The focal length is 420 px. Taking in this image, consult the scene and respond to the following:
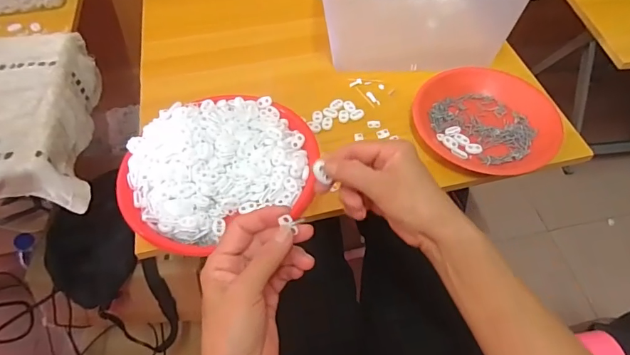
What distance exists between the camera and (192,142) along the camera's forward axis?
0.527 meters

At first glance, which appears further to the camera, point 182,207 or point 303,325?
point 303,325

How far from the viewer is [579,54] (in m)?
0.983

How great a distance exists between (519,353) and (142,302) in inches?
26.05

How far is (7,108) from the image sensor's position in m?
0.630

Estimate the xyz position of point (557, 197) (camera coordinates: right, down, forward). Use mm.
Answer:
(624, 50, 1058)

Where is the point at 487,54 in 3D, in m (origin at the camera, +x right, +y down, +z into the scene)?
(0.275, -0.195, 0.655)

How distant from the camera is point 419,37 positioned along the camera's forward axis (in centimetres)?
74.2

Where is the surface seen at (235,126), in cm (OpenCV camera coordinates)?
(-10.1, -6.6, 55.3)

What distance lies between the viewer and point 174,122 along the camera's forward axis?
543mm

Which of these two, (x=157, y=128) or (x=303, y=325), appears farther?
(x=303, y=325)

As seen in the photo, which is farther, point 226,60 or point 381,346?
point 226,60

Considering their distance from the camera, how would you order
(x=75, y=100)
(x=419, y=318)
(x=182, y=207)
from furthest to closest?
(x=75, y=100)
(x=419, y=318)
(x=182, y=207)

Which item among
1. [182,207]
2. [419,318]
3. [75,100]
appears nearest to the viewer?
[182,207]

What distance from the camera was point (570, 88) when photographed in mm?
1038

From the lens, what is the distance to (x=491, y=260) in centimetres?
34.2

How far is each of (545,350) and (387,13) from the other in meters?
0.600

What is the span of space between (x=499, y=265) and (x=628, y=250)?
2.781 ft

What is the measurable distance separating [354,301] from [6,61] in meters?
0.652

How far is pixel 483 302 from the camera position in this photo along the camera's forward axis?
349 mm

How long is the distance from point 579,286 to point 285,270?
33.20 inches

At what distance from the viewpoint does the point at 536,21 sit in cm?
99.6

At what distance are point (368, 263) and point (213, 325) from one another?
364 mm
